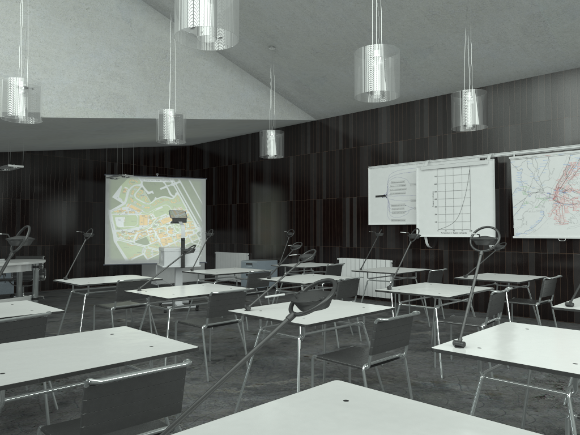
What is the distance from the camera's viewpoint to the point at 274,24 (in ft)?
22.6

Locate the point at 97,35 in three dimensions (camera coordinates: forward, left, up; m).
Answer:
(6.45, 2.48, 2.34)

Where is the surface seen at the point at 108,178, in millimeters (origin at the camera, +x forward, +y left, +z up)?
(8983, 3247, 704)

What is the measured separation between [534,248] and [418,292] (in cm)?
330

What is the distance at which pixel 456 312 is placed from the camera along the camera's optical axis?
717 centimetres

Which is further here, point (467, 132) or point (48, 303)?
point (48, 303)

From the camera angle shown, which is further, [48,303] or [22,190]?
[22,190]

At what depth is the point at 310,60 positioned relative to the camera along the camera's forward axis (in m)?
7.55

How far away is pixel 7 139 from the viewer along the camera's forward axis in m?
7.48

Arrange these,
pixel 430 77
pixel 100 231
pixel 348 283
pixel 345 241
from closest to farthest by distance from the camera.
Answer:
1. pixel 348 283
2. pixel 430 77
3. pixel 345 241
4. pixel 100 231

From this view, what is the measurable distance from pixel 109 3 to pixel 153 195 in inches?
173

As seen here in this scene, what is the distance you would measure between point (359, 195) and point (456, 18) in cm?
344

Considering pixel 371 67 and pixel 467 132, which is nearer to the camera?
pixel 371 67

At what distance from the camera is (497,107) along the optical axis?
711 centimetres

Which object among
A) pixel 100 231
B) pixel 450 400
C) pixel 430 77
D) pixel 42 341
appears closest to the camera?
pixel 42 341

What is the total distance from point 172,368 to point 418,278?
21.6 feet

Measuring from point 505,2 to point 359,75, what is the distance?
2.81 m

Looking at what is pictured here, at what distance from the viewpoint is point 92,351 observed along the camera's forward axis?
7.10 ft

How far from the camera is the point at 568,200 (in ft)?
20.7

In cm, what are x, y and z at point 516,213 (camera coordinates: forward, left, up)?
(677, -305, 5)

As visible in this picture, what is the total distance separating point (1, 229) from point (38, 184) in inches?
42.0

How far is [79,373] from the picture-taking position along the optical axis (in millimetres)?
1867

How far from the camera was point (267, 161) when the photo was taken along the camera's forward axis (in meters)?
10.3
